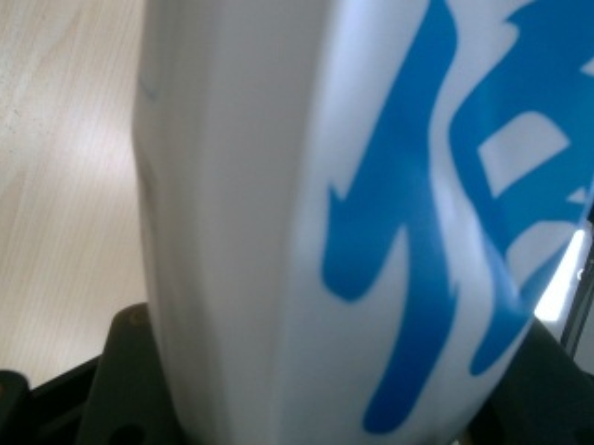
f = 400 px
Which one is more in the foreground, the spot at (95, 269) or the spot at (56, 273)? The spot at (56, 273).
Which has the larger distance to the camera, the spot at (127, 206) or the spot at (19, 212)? The spot at (127, 206).
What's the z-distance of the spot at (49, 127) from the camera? 19.9cm.
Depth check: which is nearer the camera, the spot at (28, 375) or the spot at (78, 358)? The spot at (28, 375).
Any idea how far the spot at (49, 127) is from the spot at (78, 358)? 22.8cm.
